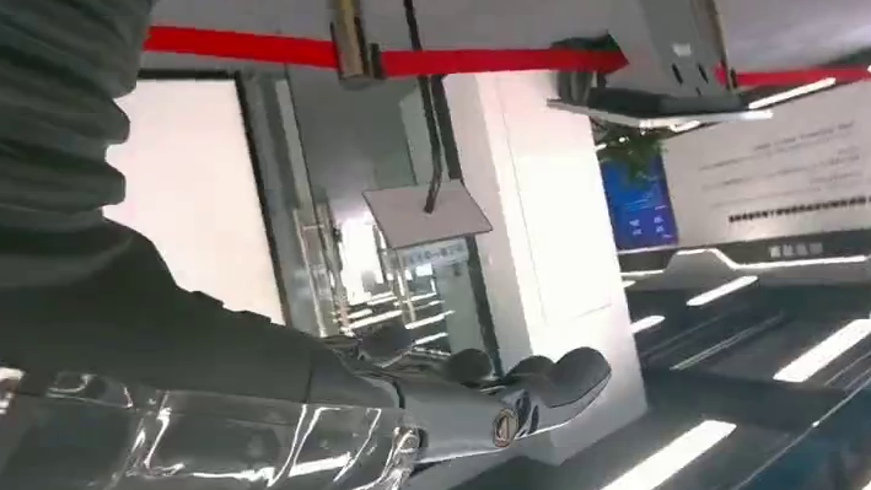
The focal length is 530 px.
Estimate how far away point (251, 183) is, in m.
2.902
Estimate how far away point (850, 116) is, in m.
6.277
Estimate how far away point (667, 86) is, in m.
1.208
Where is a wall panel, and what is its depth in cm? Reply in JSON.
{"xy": [808, 171], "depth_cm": 671.9}
